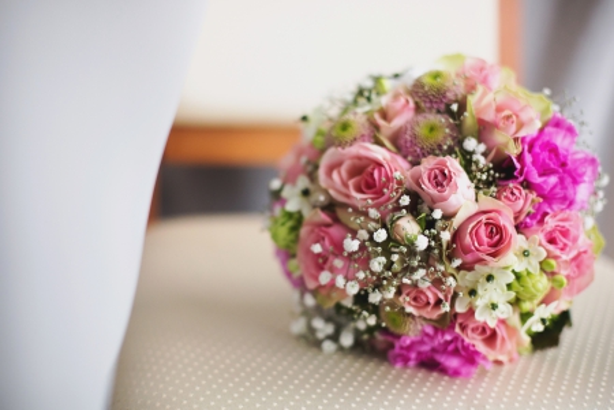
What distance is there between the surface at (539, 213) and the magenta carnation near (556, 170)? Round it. Approximately 3 centimeters.
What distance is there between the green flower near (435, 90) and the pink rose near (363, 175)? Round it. Approximately 8 centimeters.
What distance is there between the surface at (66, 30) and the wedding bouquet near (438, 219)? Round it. Approximately 27 centimeters.
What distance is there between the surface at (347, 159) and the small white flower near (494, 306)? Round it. Approximately 14 centimeters.
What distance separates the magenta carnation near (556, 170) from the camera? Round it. Approximately 64 centimeters.
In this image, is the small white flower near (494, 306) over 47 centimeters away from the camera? Yes.
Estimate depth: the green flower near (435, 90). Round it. Approximately 66 centimeters.
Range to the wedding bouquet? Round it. Approximately 62 centimeters.
